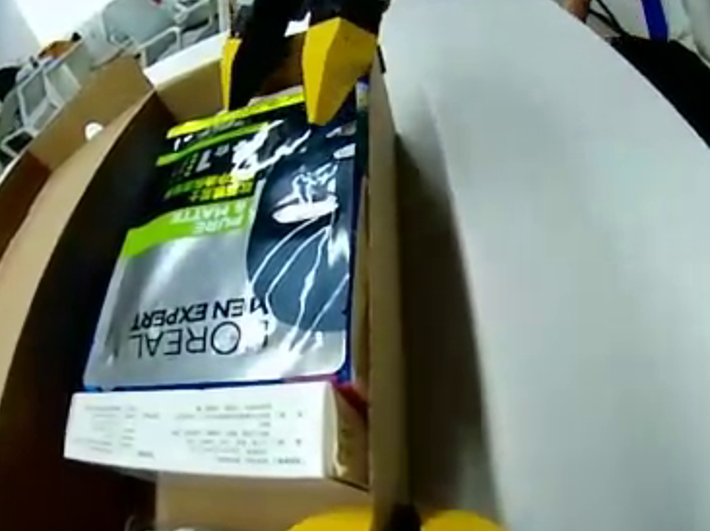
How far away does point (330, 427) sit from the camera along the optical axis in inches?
4.08

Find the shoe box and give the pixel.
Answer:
(28, 363)

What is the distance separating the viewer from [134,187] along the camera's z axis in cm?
21.6

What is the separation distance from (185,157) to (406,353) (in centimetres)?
15.5

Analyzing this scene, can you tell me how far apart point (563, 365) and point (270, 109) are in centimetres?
19.5

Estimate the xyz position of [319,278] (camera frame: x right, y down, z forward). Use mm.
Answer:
(-12, 4, 138)

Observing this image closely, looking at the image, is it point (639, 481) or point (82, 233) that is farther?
point (82, 233)

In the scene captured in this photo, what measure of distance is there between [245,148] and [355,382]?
13.3 cm

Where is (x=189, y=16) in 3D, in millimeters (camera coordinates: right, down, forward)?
(-1064, -1630, 2119)

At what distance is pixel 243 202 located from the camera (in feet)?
0.56

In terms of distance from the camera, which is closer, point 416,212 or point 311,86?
point 311,86

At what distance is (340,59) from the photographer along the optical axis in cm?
15.8

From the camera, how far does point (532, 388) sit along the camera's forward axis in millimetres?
159

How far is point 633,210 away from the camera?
7.91 inches

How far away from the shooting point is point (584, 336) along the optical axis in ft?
0.55

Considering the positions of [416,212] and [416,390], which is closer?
[416,390]

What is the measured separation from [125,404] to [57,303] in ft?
0.23

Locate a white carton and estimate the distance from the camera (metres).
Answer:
[212, 433], 0.111 metres

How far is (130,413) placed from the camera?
0.12 metres
